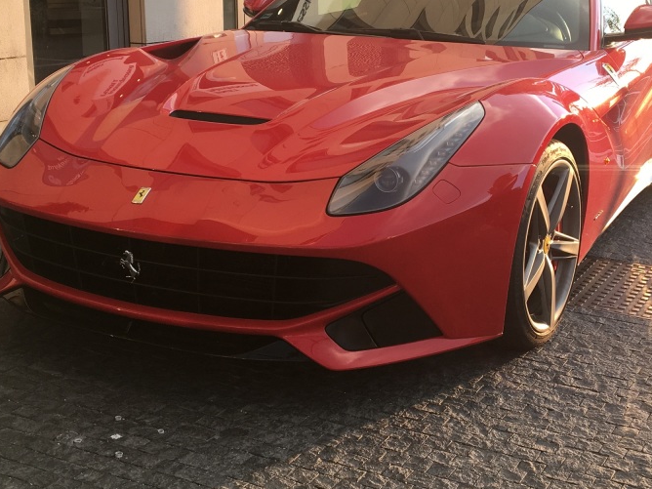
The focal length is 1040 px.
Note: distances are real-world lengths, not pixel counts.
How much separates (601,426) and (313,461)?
0.86m

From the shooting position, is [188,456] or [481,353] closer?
[188,456]

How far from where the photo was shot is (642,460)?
2.80 m

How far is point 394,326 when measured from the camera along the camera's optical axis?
9.77 ft

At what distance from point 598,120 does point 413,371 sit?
48.5 inches

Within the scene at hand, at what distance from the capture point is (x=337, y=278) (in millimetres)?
2869

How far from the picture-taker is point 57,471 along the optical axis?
271 centimetres

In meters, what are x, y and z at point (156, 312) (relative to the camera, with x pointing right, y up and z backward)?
(-0.49, -0.19, -3.00)

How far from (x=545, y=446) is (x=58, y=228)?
5.10 feet

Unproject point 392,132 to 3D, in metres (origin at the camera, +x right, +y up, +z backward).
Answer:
(0.20, 0.34, -3.09)

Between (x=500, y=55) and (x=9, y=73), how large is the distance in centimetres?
460

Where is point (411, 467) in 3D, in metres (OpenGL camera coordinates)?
(0.23, -0.58, -2.76)

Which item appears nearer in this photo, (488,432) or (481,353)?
(488,432)

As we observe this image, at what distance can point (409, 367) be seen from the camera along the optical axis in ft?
11.1

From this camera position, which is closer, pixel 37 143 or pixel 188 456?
pixel 188 456

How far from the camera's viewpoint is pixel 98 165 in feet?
10.5

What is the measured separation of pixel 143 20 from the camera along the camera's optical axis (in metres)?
8.90

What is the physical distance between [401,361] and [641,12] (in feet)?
6.94

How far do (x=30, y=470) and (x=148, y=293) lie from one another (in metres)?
0.59

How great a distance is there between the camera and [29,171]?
10.9 ft

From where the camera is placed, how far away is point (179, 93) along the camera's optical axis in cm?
349
